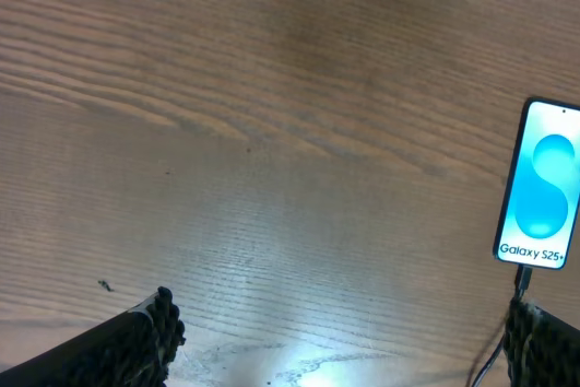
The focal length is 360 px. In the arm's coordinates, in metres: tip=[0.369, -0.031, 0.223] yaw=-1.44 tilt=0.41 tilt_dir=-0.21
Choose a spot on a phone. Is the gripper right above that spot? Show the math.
Phone: pixel (554, 145)
Spot straight below the gripper: (306, 217)
Gap right in the image ≈ 0.233 m
Gap up in the image ≈ 0.070 m
Image right, in the arm's axes = (cos(yaw), sin(yaw)) = (cos(-1.44), sin(-1.44)) = (0.130, -0.991)
Image up, in the arm's axes = (-sin(yaw), cos(yaw)) = (0.991, 0.130)
Move = gap right * image right + gap up * image up = 0.233 * (0.130, -0.991) + 0.070 * (0.991, 0.130) = (0.100, -0.222) m
Goal = tip + move = (0.369, -0.031) + (0.100, -0.222) = (0.469, -0.253) m
Distance to move = sqrt(0.100^2 + (-0.222)^2) = 0.243 m
Lined up (within 0.02 m)? 0.243 >= 0.02, so no
